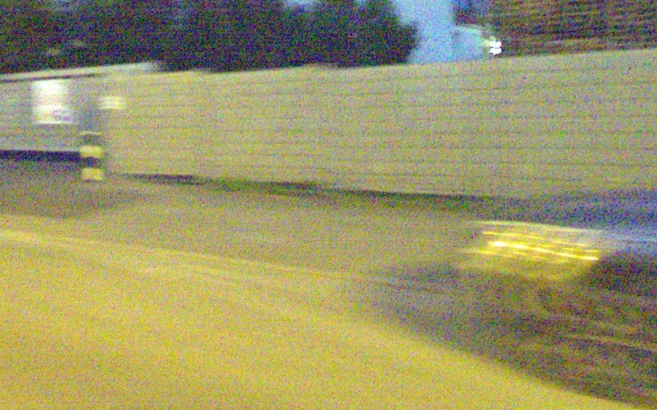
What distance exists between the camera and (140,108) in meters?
14.3

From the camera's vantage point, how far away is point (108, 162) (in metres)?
14.9

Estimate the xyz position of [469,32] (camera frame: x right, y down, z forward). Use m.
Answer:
(11.01, -13.36, 62.22)

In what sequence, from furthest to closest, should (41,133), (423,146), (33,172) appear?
(41,133) → (33,172) → (423,146)

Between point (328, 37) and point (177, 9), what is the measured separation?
378 inches

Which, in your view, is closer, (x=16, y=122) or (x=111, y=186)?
(x=111, y=186)

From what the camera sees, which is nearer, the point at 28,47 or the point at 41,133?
the point at 41,133

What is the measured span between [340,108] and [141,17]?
16.2 m

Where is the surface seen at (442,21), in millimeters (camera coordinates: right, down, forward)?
(7207, -11409, 49843)

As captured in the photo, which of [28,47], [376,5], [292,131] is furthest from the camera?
[376,5]

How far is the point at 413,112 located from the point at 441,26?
39823 mm

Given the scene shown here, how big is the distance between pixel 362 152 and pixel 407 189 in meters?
0.92

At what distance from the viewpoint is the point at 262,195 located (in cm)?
1098

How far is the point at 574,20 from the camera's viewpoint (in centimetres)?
1815

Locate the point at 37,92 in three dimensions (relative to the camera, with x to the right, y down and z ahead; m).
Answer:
(-7.50, -2.77, 18.61)

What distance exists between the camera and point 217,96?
13353 mm

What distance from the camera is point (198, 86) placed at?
13582mm

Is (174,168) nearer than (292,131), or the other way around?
(292,131)

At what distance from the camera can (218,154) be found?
1349 cm

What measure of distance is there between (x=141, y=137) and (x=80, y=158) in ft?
12.1

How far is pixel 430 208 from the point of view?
9.83 meters

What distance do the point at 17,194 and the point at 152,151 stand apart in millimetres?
3242

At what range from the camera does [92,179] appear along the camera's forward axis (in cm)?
1272
